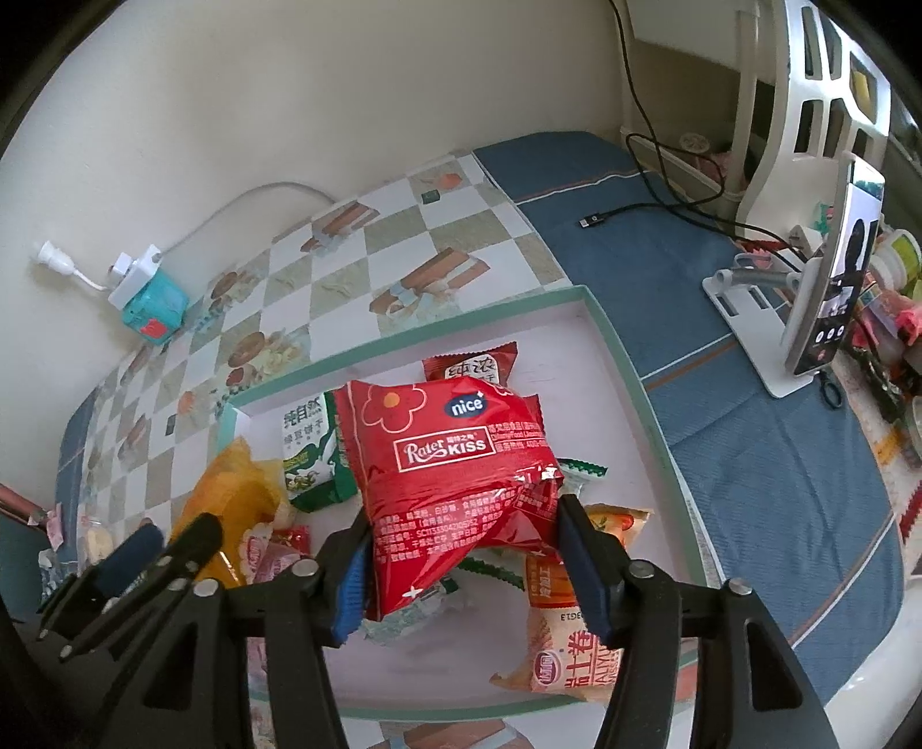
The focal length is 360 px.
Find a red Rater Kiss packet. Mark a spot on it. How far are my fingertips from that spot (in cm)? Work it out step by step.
Where the fingertips would meet: pixel (470, 504), depth ≈ 12.9 cm
Red Rater Kiss packet: pixel (454, 490), depth ≈ 9.4 cm
Ahead = object depth - fingertip depth = 9.4 - 12.9 = -3.5 cm
Right of the fingertips ≈ -0.4 cm
Down from the fingertips ≈ -1.4 cm
Straight-line distance = √(ahead² + right² + down²) = √((-3.5)² + (-0.4)² + (-1.4)²) = 3.8 cm
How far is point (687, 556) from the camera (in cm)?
14.6
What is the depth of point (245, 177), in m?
0.316
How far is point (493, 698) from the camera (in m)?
0.145
